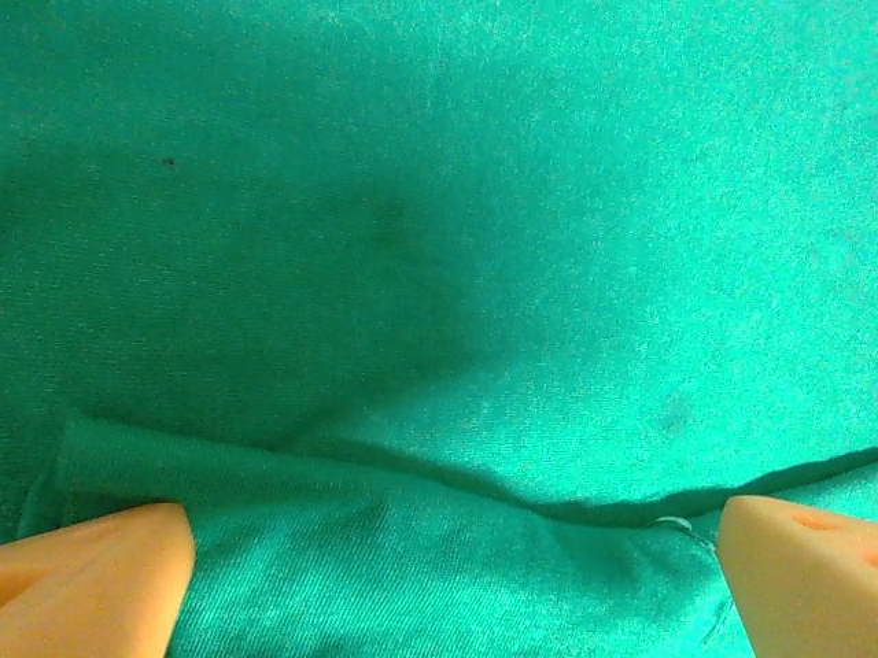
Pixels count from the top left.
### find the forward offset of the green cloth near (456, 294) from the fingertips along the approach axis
Estimated 3.8cm.

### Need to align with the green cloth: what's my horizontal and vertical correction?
The offset is 0.1cm right and 2.8cm up.

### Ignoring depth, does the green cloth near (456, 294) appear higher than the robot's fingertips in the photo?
Yes.

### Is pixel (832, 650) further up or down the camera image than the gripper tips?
In the camera image, pixel (832, 650) appears further down.

